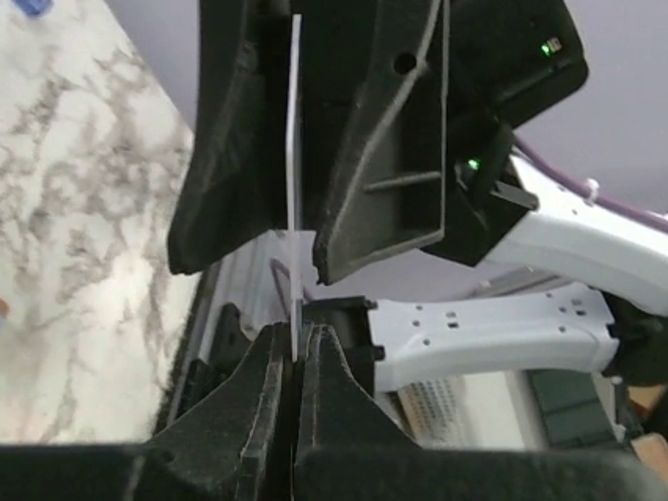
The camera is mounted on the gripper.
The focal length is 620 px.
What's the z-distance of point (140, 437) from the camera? 42.9 cm
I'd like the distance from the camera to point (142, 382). 45.2 cm
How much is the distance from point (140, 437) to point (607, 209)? 35.8 cm
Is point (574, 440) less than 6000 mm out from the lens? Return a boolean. true
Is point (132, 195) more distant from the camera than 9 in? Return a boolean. true
